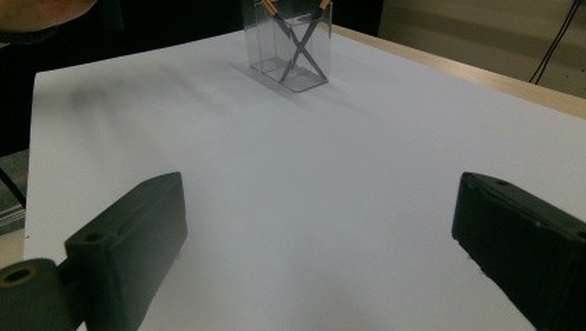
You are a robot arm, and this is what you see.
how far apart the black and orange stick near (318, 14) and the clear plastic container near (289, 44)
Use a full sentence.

The estimated distance from the clear plastic container near (289, 44) to the black and orange stick near (318, 14) is 48 millimetres.

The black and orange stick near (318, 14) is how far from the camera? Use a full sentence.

The distance from the camera to the black and orange stick near (318, 14) comes out to 350 millimetres.

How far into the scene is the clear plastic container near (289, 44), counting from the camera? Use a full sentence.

Along the camera's viewing axis, the clear plastic container near (289, 44) is 356 millimetres out.

